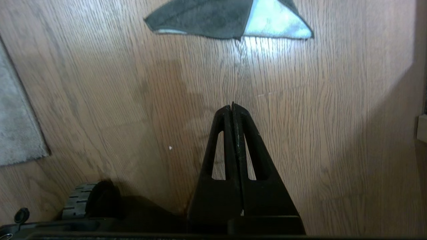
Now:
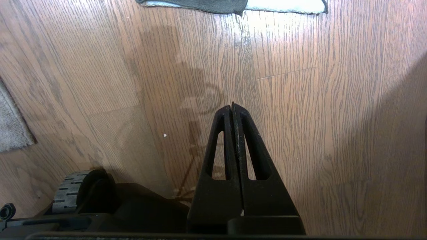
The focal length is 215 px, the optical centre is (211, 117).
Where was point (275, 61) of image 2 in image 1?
[271, 79]
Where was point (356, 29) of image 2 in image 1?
[341, 52]
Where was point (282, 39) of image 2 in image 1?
[276, 60]
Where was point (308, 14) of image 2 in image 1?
[298, 39]
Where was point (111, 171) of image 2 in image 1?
[118, 184]
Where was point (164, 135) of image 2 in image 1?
[170, 148]
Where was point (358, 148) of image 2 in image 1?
[353, 161]
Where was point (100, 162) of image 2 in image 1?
[108, 174]
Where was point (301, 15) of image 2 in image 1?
[291, 40]
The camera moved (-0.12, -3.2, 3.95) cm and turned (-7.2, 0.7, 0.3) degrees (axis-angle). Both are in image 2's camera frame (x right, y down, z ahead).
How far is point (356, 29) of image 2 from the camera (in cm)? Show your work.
Match in image 1: (341, 52)
Lens distortion: too large to triangulate
Depth by eye ≈ 40.5 cm
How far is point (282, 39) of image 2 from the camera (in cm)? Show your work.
Match in image 1: (276, 60)
Lens distortion: small
Corrected for the turn = (276, 60) rotated by (7.2, -0.7, -0.3) degrees = (275, 30)
Parallax in y = 30 - 39 = -9 px, too small to triangulate
Depth by eye ≈ 41.6 cm
